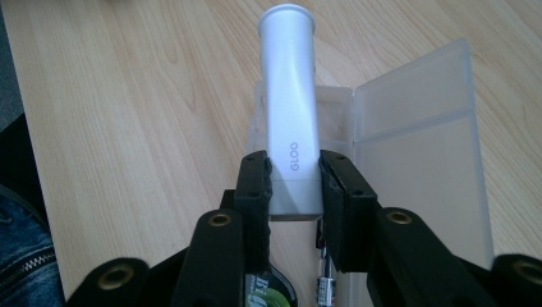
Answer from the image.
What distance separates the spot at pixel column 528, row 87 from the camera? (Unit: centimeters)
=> ~21.8 cm
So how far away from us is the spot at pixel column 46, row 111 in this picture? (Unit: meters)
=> ~0.222 m
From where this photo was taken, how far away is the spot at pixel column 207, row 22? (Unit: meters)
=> ~0.246 m
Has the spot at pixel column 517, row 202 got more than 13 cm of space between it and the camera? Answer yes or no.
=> yes
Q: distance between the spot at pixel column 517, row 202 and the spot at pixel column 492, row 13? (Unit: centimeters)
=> ~16.5 cm
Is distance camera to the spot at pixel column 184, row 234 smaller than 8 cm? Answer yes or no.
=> no
